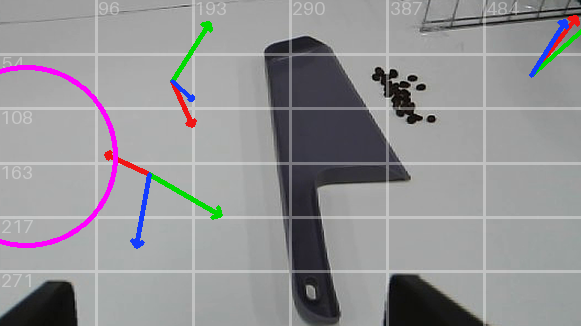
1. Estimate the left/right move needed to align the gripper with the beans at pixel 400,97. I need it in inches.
right: 7
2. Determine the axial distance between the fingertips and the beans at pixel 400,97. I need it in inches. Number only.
15
